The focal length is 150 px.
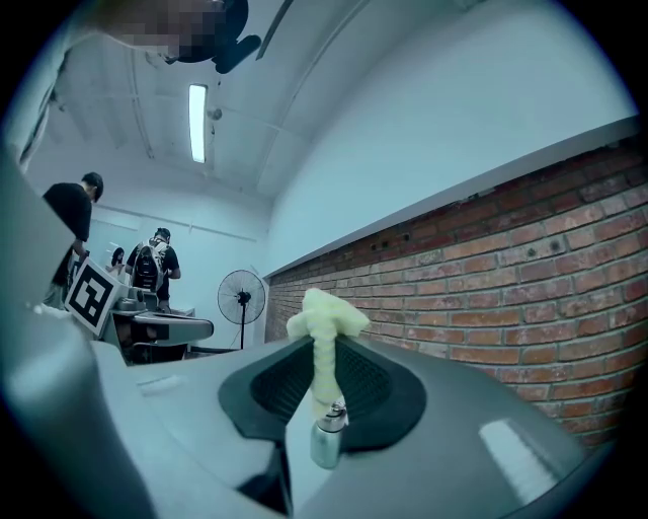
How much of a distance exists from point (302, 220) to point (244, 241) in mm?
1916

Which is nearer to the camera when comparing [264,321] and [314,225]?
[314,225]

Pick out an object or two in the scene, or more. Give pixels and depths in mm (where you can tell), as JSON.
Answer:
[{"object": "container", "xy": [326, 436]}, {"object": "cloth", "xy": [324, 319], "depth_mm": 98}]

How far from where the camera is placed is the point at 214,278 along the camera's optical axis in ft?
7.90

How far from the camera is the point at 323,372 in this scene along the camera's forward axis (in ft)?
0.32

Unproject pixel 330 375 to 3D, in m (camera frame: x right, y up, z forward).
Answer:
(0.005, -0.086, 0.097)

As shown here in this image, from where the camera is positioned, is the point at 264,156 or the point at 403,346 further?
the point at 264,156

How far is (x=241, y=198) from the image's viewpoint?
2.92 m

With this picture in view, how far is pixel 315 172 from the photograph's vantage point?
1.44 metres

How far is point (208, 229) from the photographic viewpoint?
8.109 ft

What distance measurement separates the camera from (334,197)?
102.2 cm

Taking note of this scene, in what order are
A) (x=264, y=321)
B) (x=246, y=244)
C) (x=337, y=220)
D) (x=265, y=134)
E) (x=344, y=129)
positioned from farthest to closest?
1. (x=246, y=244)
2. (x=264, y=321)
3. (x=265, y=134)
4. (x=344, y=129)
5. (x=337, y=220)

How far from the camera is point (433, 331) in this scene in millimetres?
479

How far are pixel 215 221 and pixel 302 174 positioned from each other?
1.99 m

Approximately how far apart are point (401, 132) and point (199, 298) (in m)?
3.28

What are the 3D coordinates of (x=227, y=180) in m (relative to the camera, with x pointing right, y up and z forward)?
(-2.045, 1.651, 2.756)

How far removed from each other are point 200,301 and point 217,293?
32.0 centimetres

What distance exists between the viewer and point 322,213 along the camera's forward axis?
112.6 centimetres
